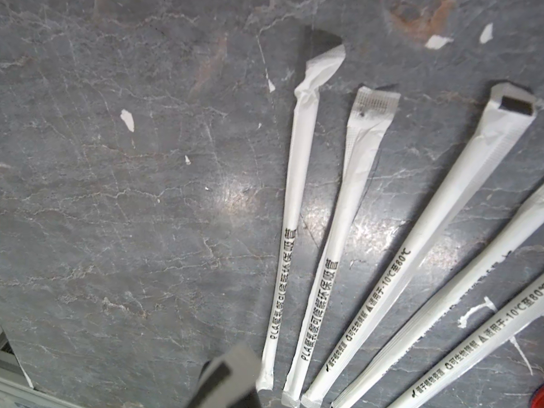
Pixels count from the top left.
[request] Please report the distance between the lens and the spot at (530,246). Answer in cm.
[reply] About 15.6 cm from the camera.
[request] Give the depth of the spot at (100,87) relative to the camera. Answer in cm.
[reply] That's 13.2 cm.
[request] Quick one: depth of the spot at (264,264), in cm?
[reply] About 18.0 cm.
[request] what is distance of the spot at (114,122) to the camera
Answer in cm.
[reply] Maybe 14.1 cm.
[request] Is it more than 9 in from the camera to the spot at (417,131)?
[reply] nope
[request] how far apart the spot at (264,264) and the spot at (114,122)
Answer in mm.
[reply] The distance is about 110 mm.
